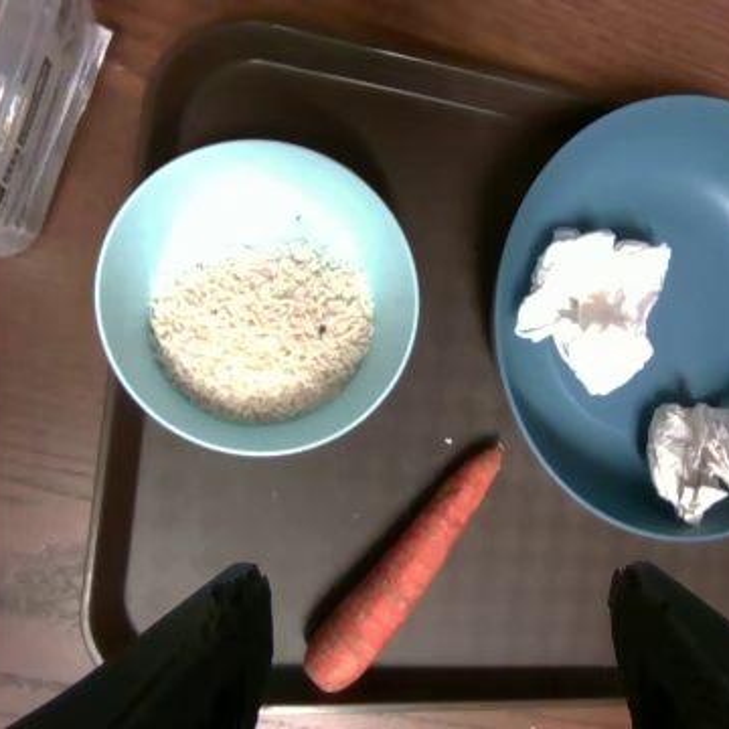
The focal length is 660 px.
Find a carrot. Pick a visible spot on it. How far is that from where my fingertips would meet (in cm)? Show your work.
Where the fingertips would meet: at (429, 598), depth ≈ 9.5 cm
Carrot: at (361, 626), depth ≈ 28.2 cm
Ahead = object depth − fingertip depth = 28.2 − 9.5 = 18.7 cm
Right of the fingertips ≈ -3.1 cm
Down from the fingertips ≈ 7.9 cm
Total distance = √(ahead² + right² + down²) = √(18.7² + (-3.1)² + 7.9²) = 20.5 cm
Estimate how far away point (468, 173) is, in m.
0.319
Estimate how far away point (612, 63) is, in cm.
34.0
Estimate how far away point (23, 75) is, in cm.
19.3
